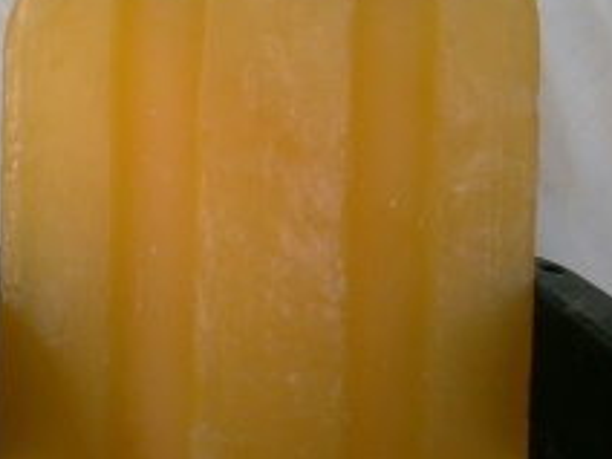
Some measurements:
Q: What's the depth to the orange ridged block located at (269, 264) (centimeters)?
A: Estimated at 7.7 cm.
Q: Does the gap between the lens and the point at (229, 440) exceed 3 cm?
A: yes
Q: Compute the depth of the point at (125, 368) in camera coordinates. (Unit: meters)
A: Its depth is about 0.075 m.
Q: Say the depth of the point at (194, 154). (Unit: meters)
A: It's 0.075 m away.
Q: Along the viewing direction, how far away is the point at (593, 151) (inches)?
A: The point at (593, 151) sits about 6.2 in away.
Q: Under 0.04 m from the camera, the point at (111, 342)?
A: no
